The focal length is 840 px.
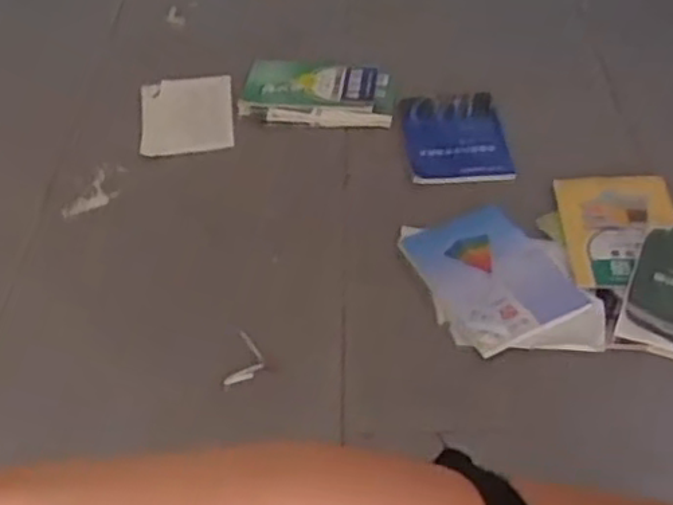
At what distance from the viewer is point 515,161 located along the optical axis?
1575 mm

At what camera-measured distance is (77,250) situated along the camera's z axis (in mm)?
1530

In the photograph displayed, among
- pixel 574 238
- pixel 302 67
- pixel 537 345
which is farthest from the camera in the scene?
pixel 302 67

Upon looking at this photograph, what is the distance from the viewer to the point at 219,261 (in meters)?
1.57

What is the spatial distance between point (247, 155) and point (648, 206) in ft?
2.40

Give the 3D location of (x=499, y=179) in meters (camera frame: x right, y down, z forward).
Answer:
(0.296, -0.133, 1.524)

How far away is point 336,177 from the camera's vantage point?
59.65 inches

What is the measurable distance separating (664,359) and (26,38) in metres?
1.56

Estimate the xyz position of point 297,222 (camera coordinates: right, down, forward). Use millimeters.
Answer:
(-68, -53, 1479)

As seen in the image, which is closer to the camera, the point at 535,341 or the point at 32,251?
the point at 535,341

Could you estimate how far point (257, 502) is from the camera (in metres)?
0.25

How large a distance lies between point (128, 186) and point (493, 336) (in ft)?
2.36

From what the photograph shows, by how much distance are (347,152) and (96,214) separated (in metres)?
0.47

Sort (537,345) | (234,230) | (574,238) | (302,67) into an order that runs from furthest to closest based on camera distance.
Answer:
(302,67) > (234,230) > (574,238) > (537,345)

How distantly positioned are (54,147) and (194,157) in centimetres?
28.0

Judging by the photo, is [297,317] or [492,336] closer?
[492,336]

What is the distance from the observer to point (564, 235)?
1.42 metres

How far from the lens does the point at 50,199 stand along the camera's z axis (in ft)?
4.97

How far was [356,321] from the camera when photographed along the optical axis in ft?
4.53

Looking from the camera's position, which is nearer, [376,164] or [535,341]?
[535,341]

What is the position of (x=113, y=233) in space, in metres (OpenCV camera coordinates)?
(-0.403, -0.035, 1.537)

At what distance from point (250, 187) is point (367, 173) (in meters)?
0.22

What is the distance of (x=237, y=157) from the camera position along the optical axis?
5.232 feet
